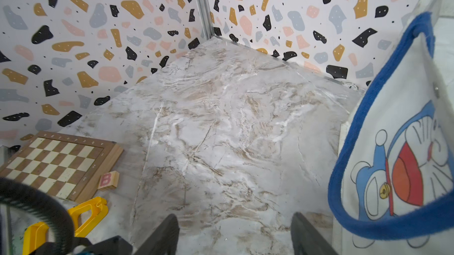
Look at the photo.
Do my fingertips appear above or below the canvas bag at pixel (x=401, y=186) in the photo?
The fingertips appear below the canvas bag at pixel (x=401, y=186) in the photo.
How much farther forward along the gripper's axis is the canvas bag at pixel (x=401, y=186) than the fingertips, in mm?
For the fingertips to be even with the canvas bag at pixel (x=401, y=186), the arm must advance 64 mm.
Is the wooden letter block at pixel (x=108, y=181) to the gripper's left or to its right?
To grasp the wooden letter block at pixel (x=108, y=181), the jaws have to slide left.
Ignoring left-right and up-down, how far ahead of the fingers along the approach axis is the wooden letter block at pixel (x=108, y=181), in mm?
The gripper's remaining advance to be level with the wooden letter block at pixel (x=108, y=181) is 188 mm.
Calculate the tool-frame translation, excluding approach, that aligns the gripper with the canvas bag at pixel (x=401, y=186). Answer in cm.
The in-plane displacement from the gripper axis to the canvas bag at pixel (x=401, y=186) amounts to 16.7 cm to the right and 3.7 cm down.
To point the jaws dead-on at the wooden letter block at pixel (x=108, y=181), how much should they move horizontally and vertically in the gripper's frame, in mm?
To line the gripper up with the wooden letter block at pixel (x=108, y=181) in its own frame, it should move 255 mm to the left and 151 mm down.
